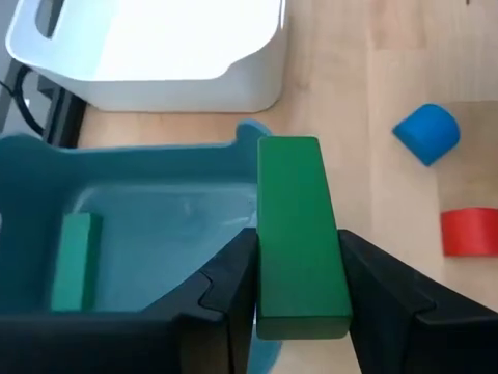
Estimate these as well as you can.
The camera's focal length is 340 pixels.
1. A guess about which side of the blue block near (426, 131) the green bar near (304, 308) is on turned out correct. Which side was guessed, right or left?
left
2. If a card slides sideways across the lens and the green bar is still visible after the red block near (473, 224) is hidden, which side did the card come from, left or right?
right
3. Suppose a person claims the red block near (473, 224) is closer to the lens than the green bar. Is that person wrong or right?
wrong
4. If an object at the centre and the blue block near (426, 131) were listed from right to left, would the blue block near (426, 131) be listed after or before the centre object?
before
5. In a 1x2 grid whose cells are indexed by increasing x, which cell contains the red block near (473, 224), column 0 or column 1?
column 1
